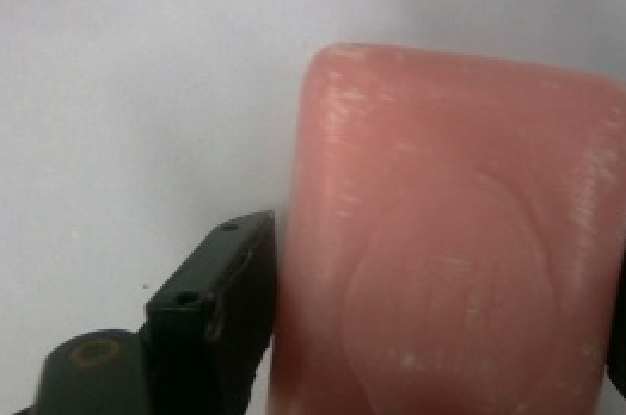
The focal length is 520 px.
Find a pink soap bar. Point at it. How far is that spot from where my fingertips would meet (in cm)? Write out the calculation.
Where the fingertips would meet: at (417, 256), depth ~ 11.2 cm
Pink soap bar: at (467, 153), depth ~ 6.5 cm
Ahead = object depth - fingertip depth = 6.5 - 11.2 = -4.7 cm
Right of the fingertips ~ 0.3 cm
Down from the fingertips ~ -1.6 cm
Total distance = sqrt(ahead**2 + right**2 + down**2) = sqrt((-4.7)**2 + 0.3**2 + (-1.6)**2) = 5.0 cm
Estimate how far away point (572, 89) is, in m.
0.066
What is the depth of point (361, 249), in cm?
6.7
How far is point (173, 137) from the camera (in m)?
0.106
